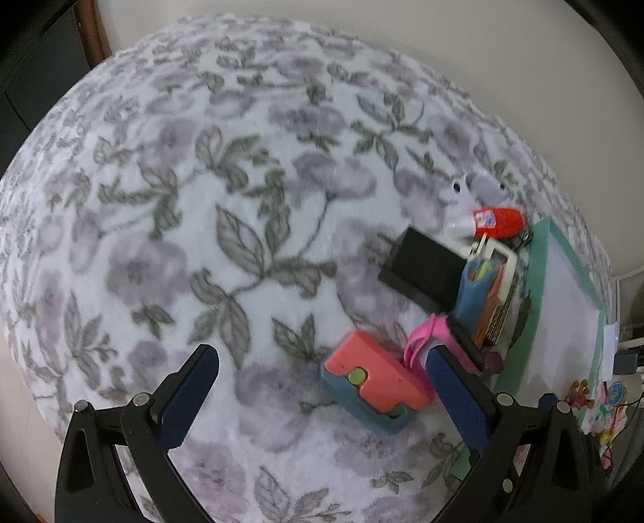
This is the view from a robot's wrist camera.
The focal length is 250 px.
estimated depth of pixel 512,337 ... 7.0 in
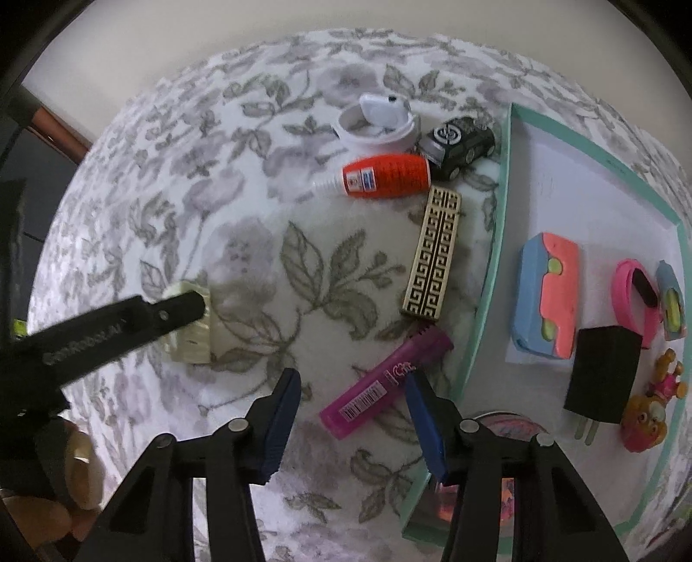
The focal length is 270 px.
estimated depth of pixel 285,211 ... 6.8 in
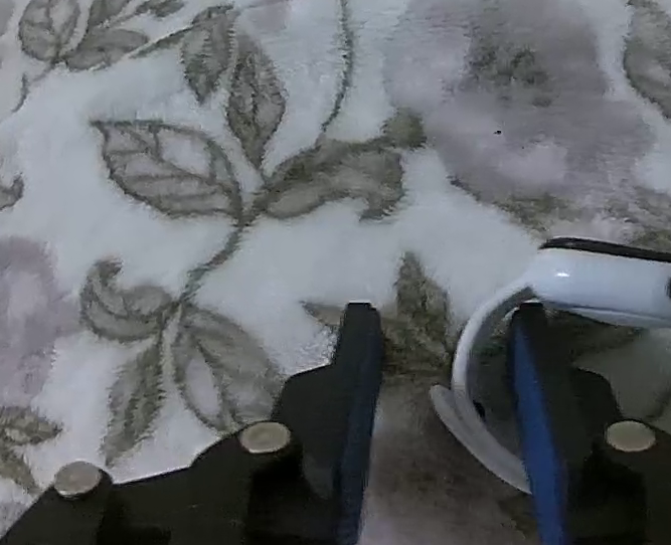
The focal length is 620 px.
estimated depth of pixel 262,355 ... 5.3 in
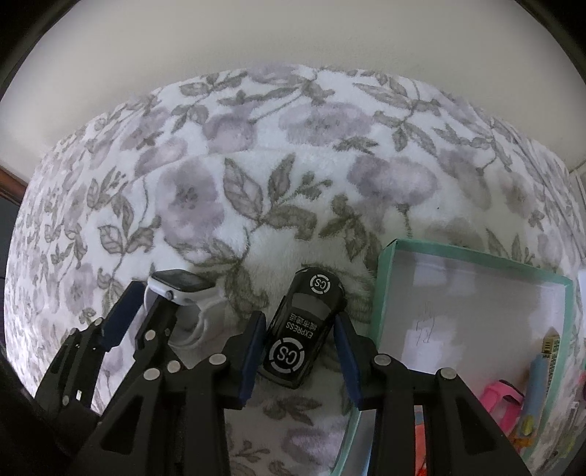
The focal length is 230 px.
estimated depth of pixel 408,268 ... 5.2 in
